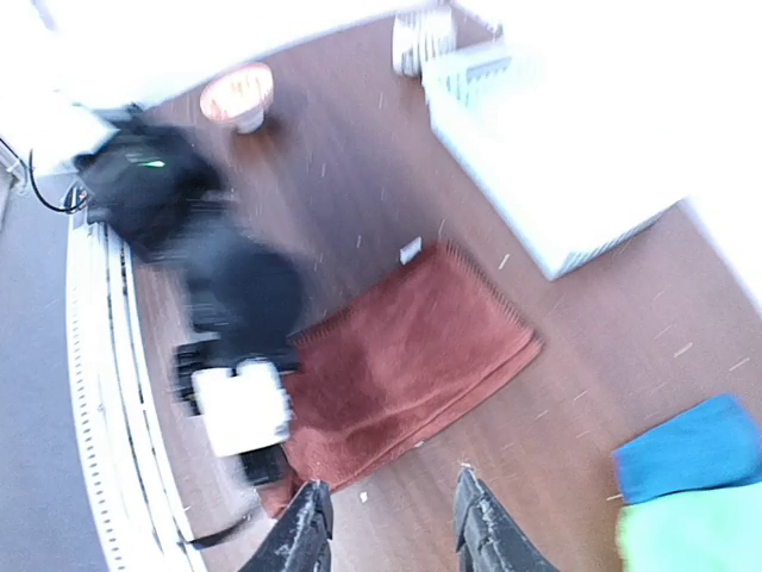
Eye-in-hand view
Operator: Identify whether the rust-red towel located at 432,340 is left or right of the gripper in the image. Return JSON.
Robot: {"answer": "right"}
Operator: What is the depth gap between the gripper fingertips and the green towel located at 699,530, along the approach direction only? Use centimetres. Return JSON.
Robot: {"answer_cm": 5.9}
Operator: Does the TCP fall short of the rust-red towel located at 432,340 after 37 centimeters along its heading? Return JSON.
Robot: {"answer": false}
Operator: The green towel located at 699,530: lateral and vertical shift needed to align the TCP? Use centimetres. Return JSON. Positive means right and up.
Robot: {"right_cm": 25.9, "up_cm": -19.1}
